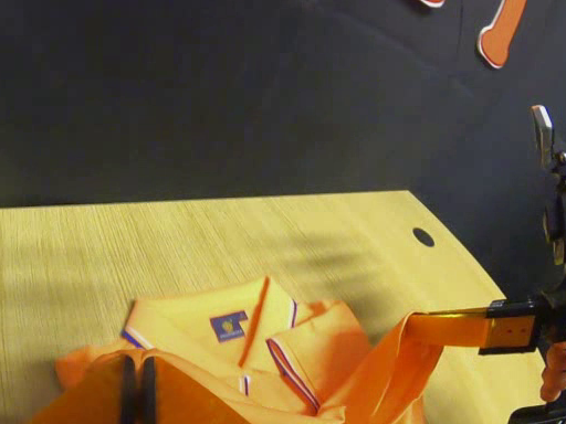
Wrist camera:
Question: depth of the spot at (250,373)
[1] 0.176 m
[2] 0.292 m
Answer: 2

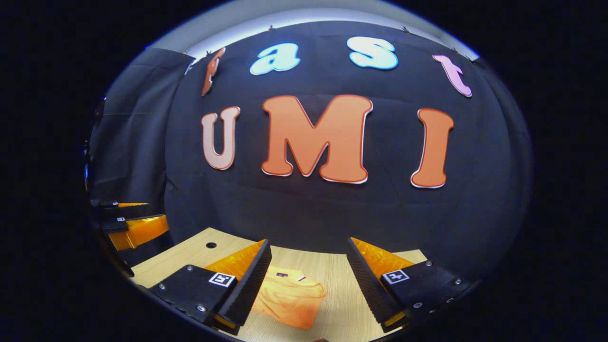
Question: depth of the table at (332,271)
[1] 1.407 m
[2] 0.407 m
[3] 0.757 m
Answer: 2

